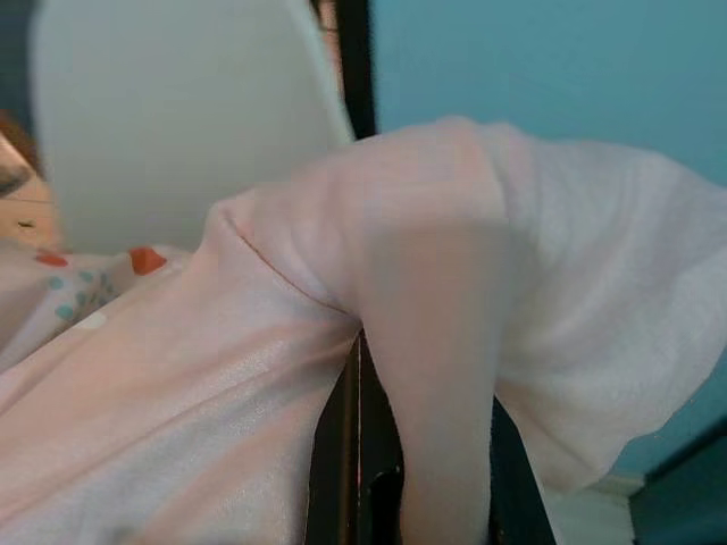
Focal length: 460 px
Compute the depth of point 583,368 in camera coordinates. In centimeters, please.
~10.4cm.

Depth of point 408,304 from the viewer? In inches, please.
~2.8in.

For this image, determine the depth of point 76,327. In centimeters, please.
~13.3cm.

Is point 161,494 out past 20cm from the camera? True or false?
False.

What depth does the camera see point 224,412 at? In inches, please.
~3.7in.

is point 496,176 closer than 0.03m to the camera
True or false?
False.

